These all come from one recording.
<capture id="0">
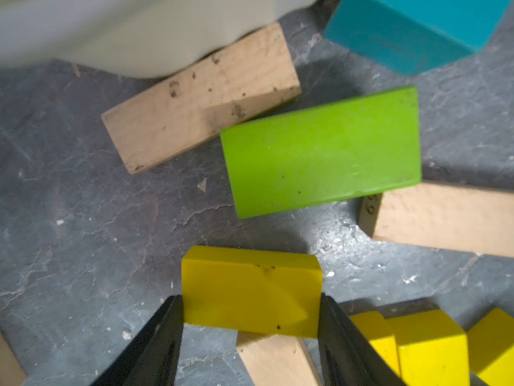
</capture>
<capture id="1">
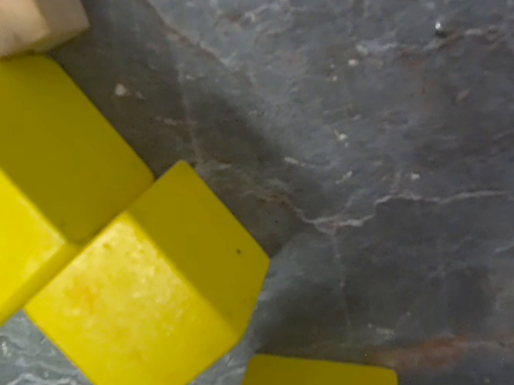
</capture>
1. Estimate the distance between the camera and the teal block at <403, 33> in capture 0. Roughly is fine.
Looks like 67 millimetres.
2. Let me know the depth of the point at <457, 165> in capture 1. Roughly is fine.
It's roughly 91 millimetres from the lens.
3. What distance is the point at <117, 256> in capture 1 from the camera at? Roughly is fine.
Around 79 millimetres.
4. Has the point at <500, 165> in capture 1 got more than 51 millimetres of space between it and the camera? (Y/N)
Y.
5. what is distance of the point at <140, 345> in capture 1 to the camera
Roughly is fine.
That's 83 millimetres.
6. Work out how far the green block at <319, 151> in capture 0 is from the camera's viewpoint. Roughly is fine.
Roughly 68 millimetres.
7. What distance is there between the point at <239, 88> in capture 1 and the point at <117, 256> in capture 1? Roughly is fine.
roughly 35 millimetres
